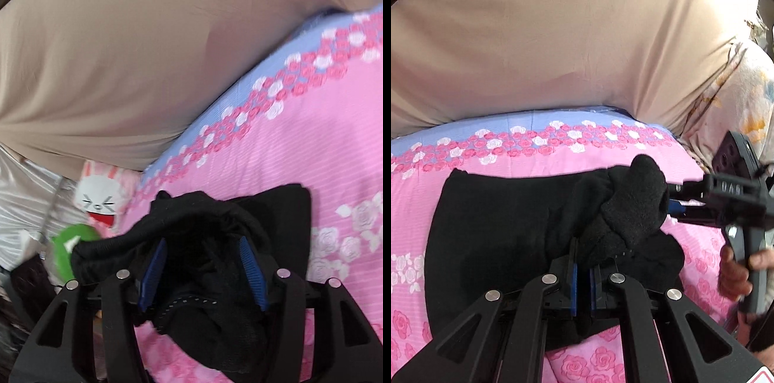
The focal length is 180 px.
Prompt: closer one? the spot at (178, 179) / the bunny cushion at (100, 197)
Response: spot at (178, 179)

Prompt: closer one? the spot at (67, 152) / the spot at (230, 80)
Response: spot at (230, 80)

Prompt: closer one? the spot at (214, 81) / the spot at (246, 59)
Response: spot at (246, 59)

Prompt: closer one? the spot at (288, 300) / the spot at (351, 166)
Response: spot at (288, 300)

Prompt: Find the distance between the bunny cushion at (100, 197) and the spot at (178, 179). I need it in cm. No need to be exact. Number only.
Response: 60

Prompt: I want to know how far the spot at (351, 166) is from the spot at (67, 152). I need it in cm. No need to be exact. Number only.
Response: 105

